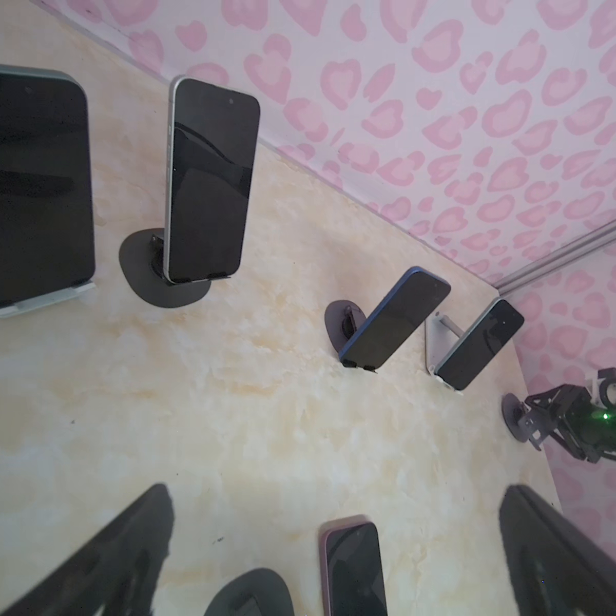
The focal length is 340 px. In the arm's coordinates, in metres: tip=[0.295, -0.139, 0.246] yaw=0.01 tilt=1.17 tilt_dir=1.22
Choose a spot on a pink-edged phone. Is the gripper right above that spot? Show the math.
Pink-edged phone: at (354, 595)
Where the gripper would land: (124, 534)
Offset right in the image ≈ 0.209 m
Offset up in the image ≈ -0.046 m
Image right, in the arm's axes = (cos(yaw), sin(yaw)) = (cos(0.01), sin(0.01)) = (1.000, 0.010)
Image up, in the arm's axes = (-sin(yaw), cos(yaw)) = (-0.010, 1.000)
Move = offset right * image right + offset up * image up = 0.209 * (1.000, 0.010) + (-0.046) * (-0.010, 1.000) = (0.209, -0.044) m
New position = tip + move = (0.295, -0.139) + (0.209, -0.044) = (0.504, -0.183) m
Distance to move = sqrt(0.209^2 + (-0.044)^2) = 0.214 m
Lined up (within 0.02 m)? 0.214 >= 0.02, so no
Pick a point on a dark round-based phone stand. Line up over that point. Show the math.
Dark round-based phone stand: at (141, 247)
Where the gripper would land: (124, 534)
Offset right in the image ≈ -0.052 m (measured parallel to the ground, though from here the point appears right of the landing spot)
Offset up in the image ≈ 0.223 m
Image right, in the arm's axes = (cos(yaw), sin(yaw)) = (cos(0.01), sin(0.01)) = (1.000, 0.010)
Image up, in the arm's axes = (-sin(yaw), cos(yaw)) = (-0.010, 1.000)
Move = offset right * image right + offset up * image up = -0.052 * (1.000, 0.010) + 0.223 * (-0.010, 1.000) = (-0.054, 0.222) m
New position = tip + move = (0.295, -0.139) + (-0.054, 0.222) = (0.241, 0.083) m
Distance to move = sqrt((-0.054)^2 + 0.222^2) = 0.228 m
Lined up before the move (within 0.02 m)? 0.228 >= 0.02, so no
